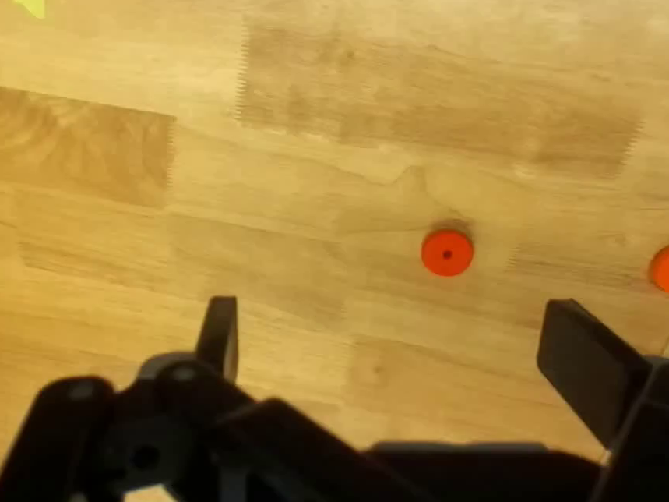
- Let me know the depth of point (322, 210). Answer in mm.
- approx. 437 mm
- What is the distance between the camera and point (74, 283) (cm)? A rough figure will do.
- approx. 48 cm
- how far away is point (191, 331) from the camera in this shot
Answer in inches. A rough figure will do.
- approx. 19 in
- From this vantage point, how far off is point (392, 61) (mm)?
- approx. 391 mm
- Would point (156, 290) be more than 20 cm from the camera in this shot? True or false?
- true
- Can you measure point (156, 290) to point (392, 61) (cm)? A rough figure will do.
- approx. 26 cm
